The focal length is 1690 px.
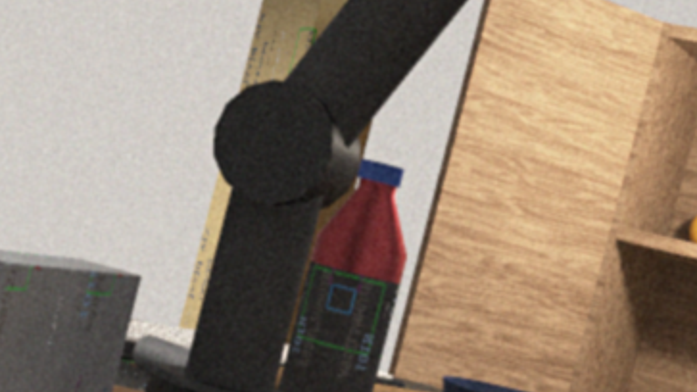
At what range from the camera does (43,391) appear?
79.9 centimetres

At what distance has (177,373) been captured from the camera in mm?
956

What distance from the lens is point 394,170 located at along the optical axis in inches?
45.00

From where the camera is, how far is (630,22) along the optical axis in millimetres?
2193

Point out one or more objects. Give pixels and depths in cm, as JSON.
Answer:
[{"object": "box", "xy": [12, 350], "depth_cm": 75.1}]

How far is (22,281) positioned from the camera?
743 millimetres

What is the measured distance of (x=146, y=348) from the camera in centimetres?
125.2
